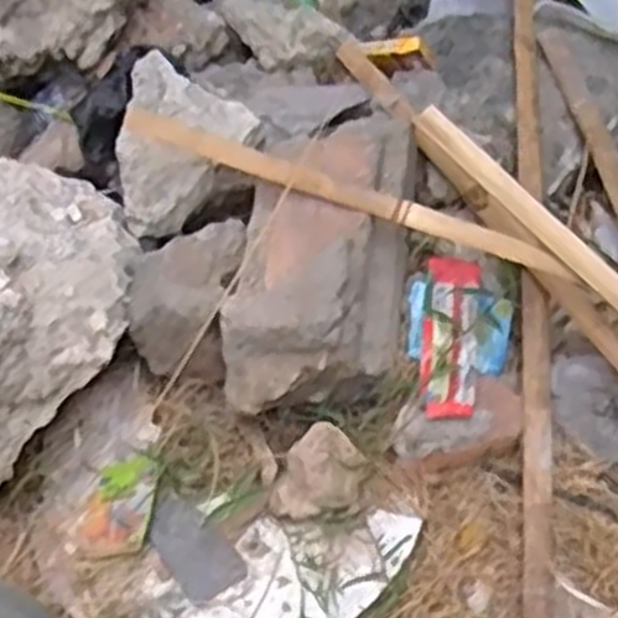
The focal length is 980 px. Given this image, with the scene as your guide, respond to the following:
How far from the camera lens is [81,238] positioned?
0.998m

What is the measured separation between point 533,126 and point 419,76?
156mm

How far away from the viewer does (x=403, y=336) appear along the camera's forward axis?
3.317 ft

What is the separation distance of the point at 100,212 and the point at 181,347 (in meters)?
0.196

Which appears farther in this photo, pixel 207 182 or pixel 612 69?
pixel 612 69

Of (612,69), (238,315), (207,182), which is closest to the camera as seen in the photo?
(238,315)

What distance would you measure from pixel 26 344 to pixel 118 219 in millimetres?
209

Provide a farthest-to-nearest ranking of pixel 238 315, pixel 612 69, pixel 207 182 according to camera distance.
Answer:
1. pixel 612 69
2. pixel 207 182
3. pixel 238 315

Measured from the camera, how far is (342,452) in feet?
3.012

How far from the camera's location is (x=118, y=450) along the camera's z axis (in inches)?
39.02

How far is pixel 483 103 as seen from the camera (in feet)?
3.861

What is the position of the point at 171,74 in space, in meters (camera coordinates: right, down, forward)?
(-0.147, -0.249, 1.085)

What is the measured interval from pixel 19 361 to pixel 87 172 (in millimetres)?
312

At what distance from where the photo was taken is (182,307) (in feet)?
3.013

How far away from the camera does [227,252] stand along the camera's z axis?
0.969 metres

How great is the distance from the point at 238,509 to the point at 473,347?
0.284 metres

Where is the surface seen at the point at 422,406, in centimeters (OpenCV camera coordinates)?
(11.0, 9.6, 93.8)

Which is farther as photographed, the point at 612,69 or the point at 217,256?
the point at 612,69

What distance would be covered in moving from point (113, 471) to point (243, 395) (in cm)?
16.3

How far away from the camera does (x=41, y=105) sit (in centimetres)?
118.4

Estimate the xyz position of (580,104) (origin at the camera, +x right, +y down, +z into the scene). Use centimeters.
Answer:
(30.7, -22.9, 112.1)

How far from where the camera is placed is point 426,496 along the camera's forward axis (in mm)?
907

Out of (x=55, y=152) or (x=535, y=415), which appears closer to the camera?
(x=535, y=415)
